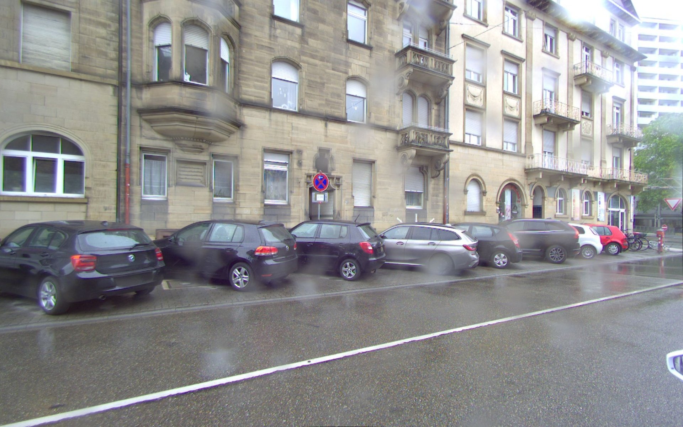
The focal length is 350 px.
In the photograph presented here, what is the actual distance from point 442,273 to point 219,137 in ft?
29.8

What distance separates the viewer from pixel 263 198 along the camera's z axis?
46.6ft

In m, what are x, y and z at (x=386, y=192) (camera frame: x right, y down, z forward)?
(2.08, -1.10, 17.08)

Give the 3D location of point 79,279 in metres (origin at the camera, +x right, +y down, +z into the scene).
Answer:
(-4.16, 0.95, 5.49)

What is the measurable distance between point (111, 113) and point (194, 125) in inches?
98.9

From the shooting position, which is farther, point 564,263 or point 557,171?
point 557,171

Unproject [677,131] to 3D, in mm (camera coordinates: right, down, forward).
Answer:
(59493, -14523, 62480)

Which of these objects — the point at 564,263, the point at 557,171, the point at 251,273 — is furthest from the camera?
the point at 557,171

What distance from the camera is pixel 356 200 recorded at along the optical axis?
16.5 meters

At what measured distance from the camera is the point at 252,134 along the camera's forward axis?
1367 centimetres

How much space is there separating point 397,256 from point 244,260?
5.04m

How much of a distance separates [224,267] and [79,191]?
6.93 metres

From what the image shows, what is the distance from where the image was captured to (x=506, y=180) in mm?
22142

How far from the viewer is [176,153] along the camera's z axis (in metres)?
12.3

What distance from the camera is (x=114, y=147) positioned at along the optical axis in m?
11.4

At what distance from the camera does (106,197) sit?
36.9 ft

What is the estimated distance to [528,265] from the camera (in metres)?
12.3

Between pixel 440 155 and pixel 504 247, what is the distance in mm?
7122

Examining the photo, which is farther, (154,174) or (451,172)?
(451,172)

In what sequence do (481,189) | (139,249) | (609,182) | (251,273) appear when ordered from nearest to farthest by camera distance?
(139,249) → (251,273) → (481,189) → (609,182)

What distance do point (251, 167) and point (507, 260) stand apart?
10.4 m

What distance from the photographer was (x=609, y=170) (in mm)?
27252

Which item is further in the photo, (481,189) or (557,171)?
(557,171)
